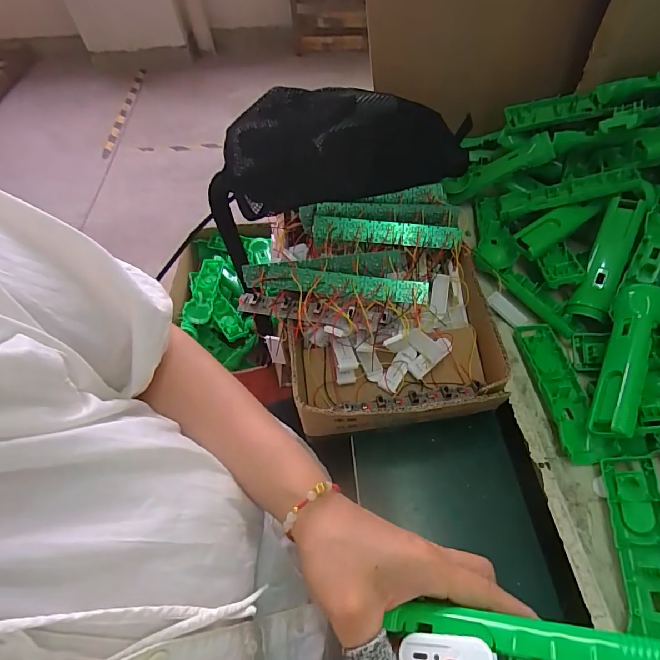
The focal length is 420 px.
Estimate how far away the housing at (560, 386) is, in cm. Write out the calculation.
Endpoints: (521, 328), (598, 463)
True span: about 16.5 cm
Span in the image = sqrt((598 - 521)^2 + (463 - 328)^2) = 155 px
Depth = focal length * true span / span in the image = 420 * 16.5 / 155 = 44.7 cm
